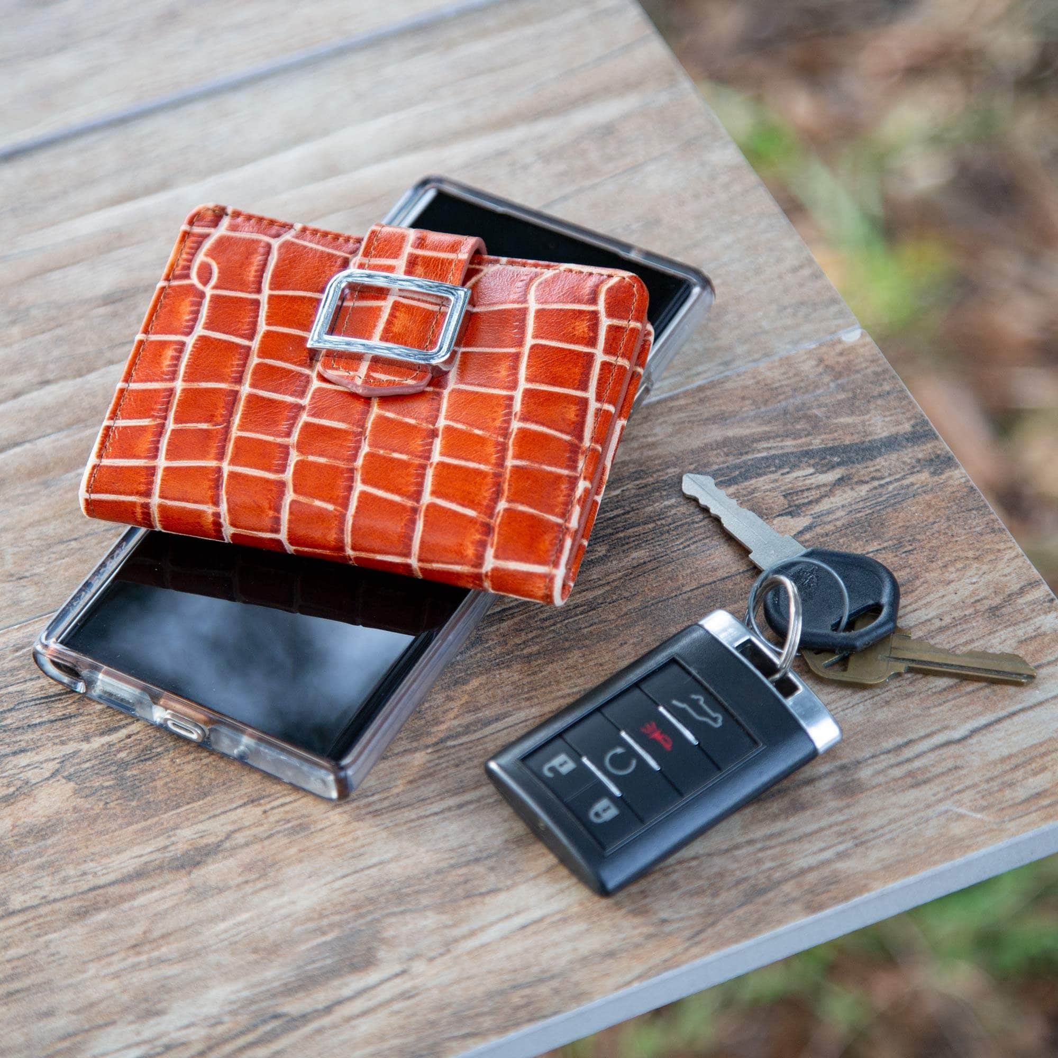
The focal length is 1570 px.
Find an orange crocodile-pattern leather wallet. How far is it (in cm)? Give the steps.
Position in the image: (372, 417)
Edges: (118, 391), (626, 417)
Size in pixels = √((626 − 118)² + (417 − 391)²) = 509 px
Real size ≈ 10.8 cm
Distance = focal length × real size / size in pixels = 1570 × 10.8 / 509 = 33.3 cm
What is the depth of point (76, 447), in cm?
38.0
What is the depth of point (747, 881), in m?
0.318
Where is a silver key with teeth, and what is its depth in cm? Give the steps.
Position in the image: (808, 577)
Edges: (683, 482), (886, 635)
Size in pixels = √((886 − 683)² + (635 − 482)²) = 254 px
Real size ≈ 5.6 cm
Distance = focal length × real size / size in pixels = 1570 × 5.6 / 254 = 34.6 cm
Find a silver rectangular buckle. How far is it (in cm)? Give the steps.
Position in the image: (388, 348)
Edges: (316, 314), (462, 316)
Size in pixels = √((462 − 316)² + (316 − 314)²) = 146 px
Real size ≈ 3.1 cm
Distance = focal length × real size / size in pixels = 1570 × 3.1 / 146 = 33.3 cm
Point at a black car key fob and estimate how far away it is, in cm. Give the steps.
Position in the image: (663, 750)
Edges: (530, 823), (796, 677)
Size in pixels = √((796 − 530)² + (823 − 677)²) = 303 px
Real size ≈ 6.2 cm
Distance = focal length × real size / size in pixels = 1570 × 6.2 / 303 = 32.1 cm
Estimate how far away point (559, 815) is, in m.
0.311
